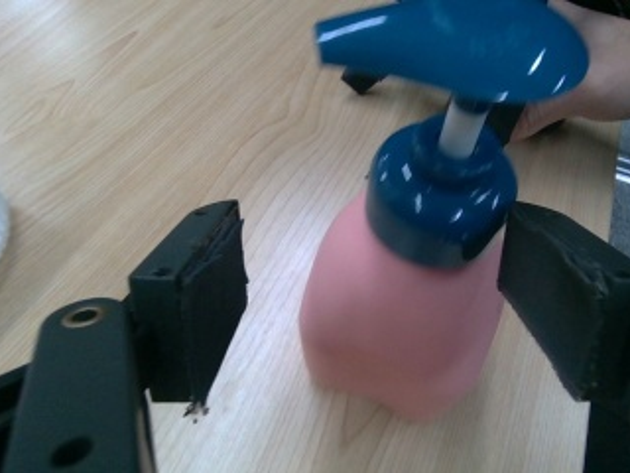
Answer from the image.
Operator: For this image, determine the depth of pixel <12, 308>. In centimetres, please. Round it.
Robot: 23 cm
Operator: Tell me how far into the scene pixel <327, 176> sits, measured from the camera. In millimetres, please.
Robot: 275 mm
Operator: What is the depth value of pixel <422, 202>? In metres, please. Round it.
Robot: 0.10 m
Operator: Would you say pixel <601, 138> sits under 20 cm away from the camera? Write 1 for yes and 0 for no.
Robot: 0
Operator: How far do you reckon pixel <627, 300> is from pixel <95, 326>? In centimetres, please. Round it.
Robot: 9 cm
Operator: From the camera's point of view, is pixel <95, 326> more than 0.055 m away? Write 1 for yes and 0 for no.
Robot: 1
